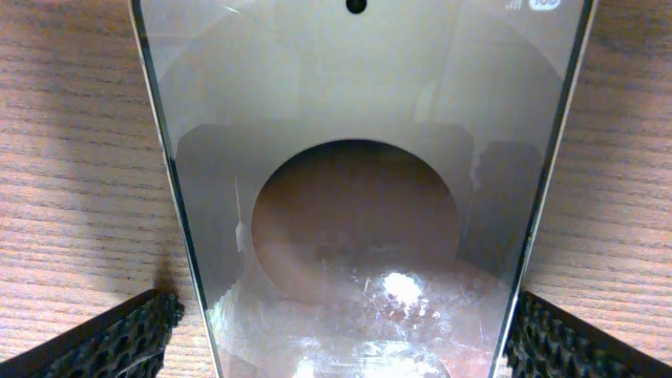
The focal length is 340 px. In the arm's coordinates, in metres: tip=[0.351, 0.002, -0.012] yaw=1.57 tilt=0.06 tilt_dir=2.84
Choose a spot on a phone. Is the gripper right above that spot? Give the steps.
Phone: at (360, 116)
Going straight down, the gripper lands at: (335, 309)
Error right in the picture ≈ 0.004 m
Error up in the picture ≈ 0.055 m
Picture right, in the arm's axes = (cos(yaw), sin(yaw)) = (cos(1.57), sin(1.57)) = (0.001, 1.000)
Picture up, in the arm's axes = (-sin(yaw), cos(yaw)) = (-1.000, 0.001)
Move = error right * picture right + error up * picture up = 0.004 * (0.001, 1.000) + 0.055 * (-1.000, 0.001) = (-0.055, 0.004) m
New position = tip + move = (0.351, 0.002) + (-0.055, 0.004) = (0.296, 0.006) m
Length of the move = sqrt((-0.055)^2 + 0.004^2) = 0.055 m
Lined up (within 0.02 m)? 0.055 >= 0.02, so no
